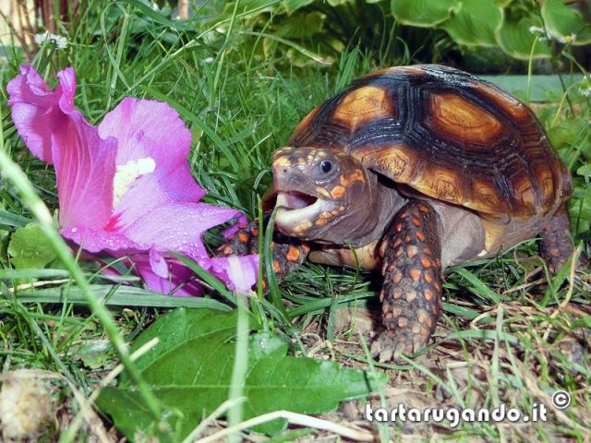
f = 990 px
The tortoise measures 0.097 m across.
Between the tortoise at [414, 189] and the pink hibiscus flower at [126, 183], the distance is 0.111 m.
From the lens, the tortoise is about 0.349 m away.
The distance between the lens and the pink hibiscus flower is 0.286 m.
From one end to the other, the pink hibiscus flower is roughly 0.089 m.
